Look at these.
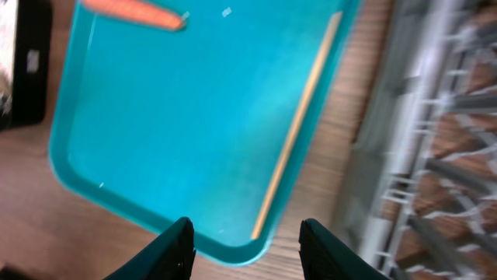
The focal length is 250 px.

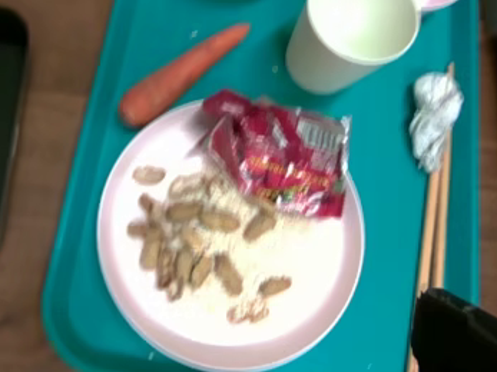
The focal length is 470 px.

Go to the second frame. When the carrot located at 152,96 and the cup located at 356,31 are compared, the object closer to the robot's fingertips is the carrot.
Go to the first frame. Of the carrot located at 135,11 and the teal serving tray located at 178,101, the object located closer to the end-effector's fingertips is the teal serving tray.
